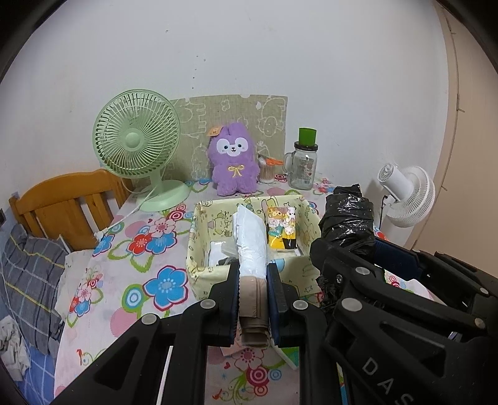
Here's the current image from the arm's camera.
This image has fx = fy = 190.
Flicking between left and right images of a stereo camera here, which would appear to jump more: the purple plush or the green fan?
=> The green fan.
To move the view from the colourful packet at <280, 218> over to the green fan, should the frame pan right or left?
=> Left.
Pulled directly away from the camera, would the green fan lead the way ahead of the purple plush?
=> No.
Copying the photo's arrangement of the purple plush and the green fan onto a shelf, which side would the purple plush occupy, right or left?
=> Right.
